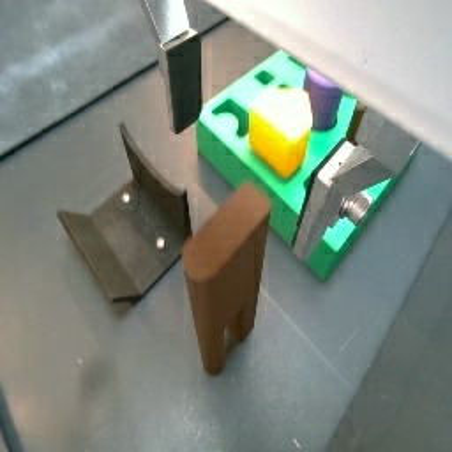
Quick check: width of the yellow block? Measure in cm. Use a full sentence. The true width of the yellow block is 6.8cm.
Please estimate how far the yellow block seen at (x=279, y=119) lies from the dark bracket seen at (x=133, y=239). Measure in cm. Use a full sentence. Measured in 3D, the distance from the yellow block seen at (x=279, y=119) to the dark bracket seen at (x=133, y=239) is 20.0cm.
Which is the closer of the two, the yellow block or the green board? Use a full sentence. Out of the yellow block and the green board, closest to the camera is the yellow block.
